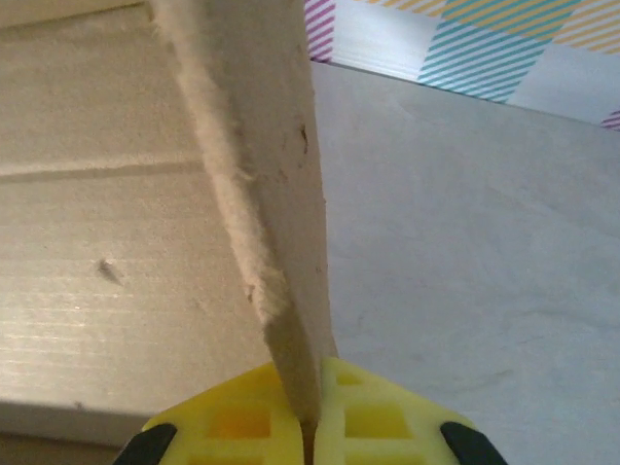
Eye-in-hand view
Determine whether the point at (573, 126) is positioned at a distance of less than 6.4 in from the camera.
no
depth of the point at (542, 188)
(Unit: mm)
Roughly 368 mm.
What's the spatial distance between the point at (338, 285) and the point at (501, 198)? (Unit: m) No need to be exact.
0.17 m or so.
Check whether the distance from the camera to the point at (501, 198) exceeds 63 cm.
no
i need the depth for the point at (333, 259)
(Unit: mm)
349 mm.
